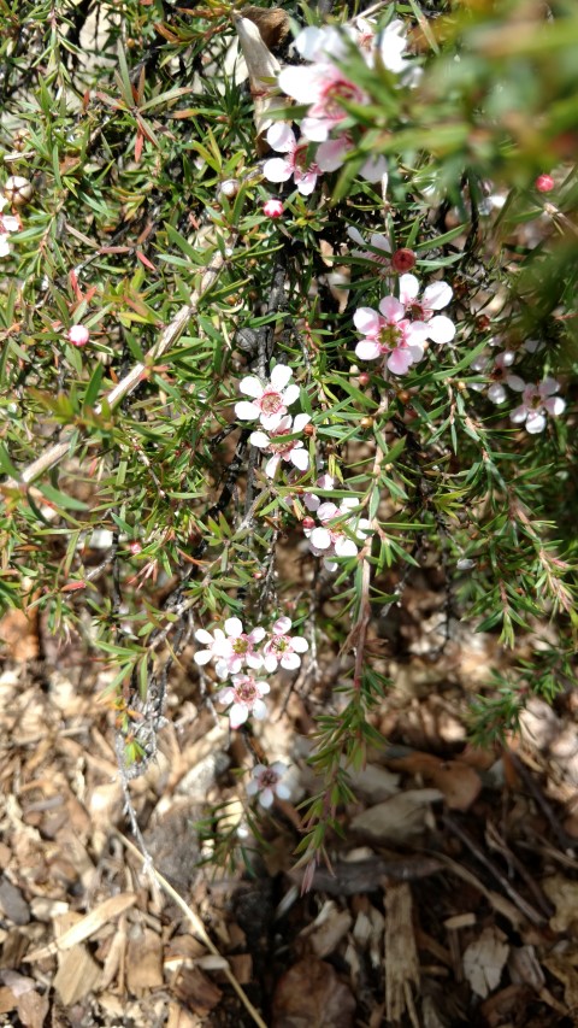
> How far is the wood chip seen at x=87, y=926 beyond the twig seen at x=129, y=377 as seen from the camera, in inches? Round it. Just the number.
7
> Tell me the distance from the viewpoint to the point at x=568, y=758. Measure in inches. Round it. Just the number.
21
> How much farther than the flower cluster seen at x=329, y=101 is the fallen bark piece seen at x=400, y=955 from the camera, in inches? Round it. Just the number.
9
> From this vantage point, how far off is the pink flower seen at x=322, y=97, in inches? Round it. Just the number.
9
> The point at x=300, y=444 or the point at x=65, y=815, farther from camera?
point at x=65, y=815
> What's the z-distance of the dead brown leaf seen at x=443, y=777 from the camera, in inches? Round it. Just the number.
21
